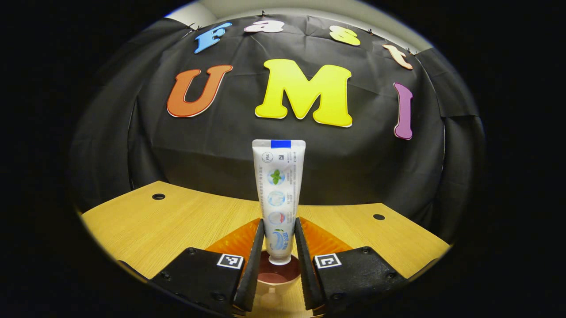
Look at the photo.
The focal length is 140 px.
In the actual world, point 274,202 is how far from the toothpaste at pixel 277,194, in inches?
Estimated: 0.4 inches.
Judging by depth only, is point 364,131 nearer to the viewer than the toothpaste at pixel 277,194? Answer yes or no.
No.
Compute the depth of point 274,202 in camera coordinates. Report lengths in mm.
Roughly 109 millimeters.
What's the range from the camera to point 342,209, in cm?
I'd say 48.5 centimeters.
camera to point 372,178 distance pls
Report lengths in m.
Somewhere near 0.491 meters.
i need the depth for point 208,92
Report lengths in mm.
Roughly 432 millimeters.
